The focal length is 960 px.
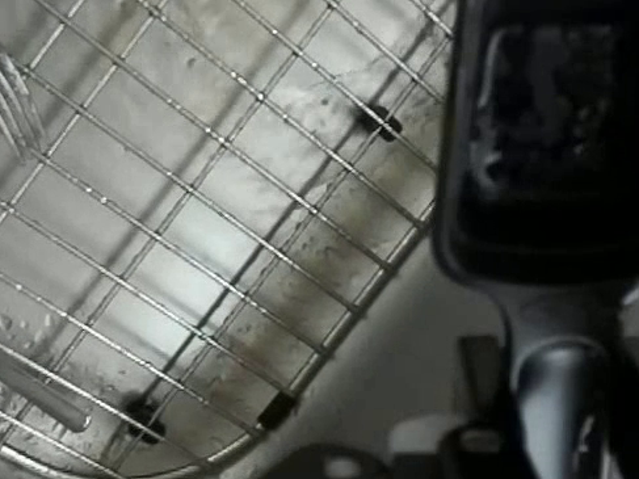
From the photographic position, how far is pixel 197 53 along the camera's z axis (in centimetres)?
46.0

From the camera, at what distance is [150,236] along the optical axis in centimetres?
47.1

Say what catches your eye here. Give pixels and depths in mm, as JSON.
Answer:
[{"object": "boxy bowl", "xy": [589, 105], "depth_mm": 143}]

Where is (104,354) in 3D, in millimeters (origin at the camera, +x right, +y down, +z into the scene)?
(-106, 58, 481)

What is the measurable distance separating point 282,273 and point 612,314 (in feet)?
1.142

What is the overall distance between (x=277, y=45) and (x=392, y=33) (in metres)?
0.059

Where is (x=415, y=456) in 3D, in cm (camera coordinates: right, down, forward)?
(1.3, 3.0, 13.0)

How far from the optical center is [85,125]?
45.3 centimetres

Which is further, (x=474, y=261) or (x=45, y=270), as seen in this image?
(x=45, y=270)

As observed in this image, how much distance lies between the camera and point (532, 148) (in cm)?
14.5

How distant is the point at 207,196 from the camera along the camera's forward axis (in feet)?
1.559

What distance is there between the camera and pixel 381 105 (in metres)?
0.489

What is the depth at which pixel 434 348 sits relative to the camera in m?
0.469

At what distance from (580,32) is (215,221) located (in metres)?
0.353

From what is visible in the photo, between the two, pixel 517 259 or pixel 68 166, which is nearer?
pixel 517 259

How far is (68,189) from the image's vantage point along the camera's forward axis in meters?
0.458

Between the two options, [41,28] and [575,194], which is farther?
[41,28]

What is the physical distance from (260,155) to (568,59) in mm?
344
